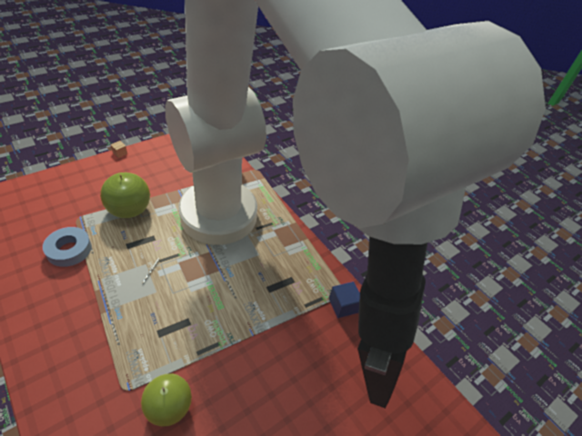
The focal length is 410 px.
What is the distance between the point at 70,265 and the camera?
2.144 feet

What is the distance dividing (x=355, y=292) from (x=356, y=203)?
1.332 feet

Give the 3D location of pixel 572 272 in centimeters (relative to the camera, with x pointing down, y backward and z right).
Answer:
(23.2, -175.4, 120.8)

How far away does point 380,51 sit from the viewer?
0.696 ft

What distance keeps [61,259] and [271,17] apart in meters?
0.525

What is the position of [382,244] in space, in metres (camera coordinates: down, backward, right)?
(0.020, -0.305, 0.068)

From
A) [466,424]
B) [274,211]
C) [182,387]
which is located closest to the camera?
[182,387]

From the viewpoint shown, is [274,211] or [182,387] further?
[274,211]

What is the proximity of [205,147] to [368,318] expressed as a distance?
33.8cm

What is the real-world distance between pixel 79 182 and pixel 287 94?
6.217 ft

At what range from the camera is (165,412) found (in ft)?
1.573

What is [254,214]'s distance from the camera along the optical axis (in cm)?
72.6

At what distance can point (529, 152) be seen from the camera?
7.699 feet

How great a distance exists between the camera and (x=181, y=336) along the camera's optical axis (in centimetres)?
59.2

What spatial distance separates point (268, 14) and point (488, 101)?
0.174 meters

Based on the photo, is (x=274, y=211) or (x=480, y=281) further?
(x=480, y=281)

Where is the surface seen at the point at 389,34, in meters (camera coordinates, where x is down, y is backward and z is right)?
(-0.108, -0.241, 0.058)

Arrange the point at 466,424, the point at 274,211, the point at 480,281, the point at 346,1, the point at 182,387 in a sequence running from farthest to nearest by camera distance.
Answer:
the point at 480,281 → the point at 274,211 → the point at 466,424 → the point at 182,387 → the point at 346,1

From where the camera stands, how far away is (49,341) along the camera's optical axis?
0.570 m

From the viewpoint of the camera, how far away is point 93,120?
212.8 centimetres

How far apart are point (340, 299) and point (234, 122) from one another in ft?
0.996

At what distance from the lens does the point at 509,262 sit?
1.752 metres
